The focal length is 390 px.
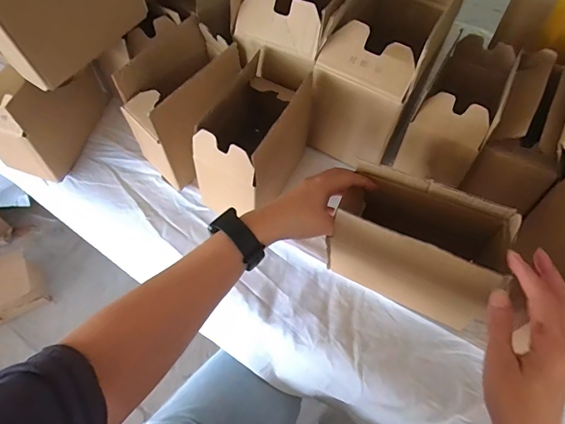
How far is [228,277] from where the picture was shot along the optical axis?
360mm

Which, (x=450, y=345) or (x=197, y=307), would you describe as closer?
(x=197, y=307)

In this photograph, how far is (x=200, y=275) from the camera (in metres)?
0.342

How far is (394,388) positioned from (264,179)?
297 millimetres

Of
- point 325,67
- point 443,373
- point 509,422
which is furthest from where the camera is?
point 325,67

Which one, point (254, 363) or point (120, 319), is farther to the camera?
point (254, 363)

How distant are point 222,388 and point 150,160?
1.187ft

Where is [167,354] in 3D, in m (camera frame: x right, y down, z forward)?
(-0.100, 0.124, 0.336)

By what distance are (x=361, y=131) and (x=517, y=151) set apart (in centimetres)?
20.7

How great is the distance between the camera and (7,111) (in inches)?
19.65

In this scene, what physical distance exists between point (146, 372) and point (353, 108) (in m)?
0.417

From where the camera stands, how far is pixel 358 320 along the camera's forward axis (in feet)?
1.645

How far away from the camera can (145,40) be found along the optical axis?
1.856 feet

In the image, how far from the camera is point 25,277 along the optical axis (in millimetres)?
1180

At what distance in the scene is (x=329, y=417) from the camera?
998 millimetres

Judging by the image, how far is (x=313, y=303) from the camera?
51.5 centimetres

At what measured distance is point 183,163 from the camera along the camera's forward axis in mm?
576

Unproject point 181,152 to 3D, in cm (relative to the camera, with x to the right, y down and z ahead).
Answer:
(-14.5, -8.6, 55.7)

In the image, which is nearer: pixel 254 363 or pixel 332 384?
pixel 332 384

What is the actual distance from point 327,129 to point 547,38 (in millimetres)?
362

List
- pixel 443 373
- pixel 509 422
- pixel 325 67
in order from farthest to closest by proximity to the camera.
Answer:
pixel 325 67, pixel 443 373, pixel 509 422

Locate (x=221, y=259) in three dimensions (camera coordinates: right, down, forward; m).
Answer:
(-0.055, 0.043, 0.348)

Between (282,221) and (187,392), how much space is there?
1.061 ft
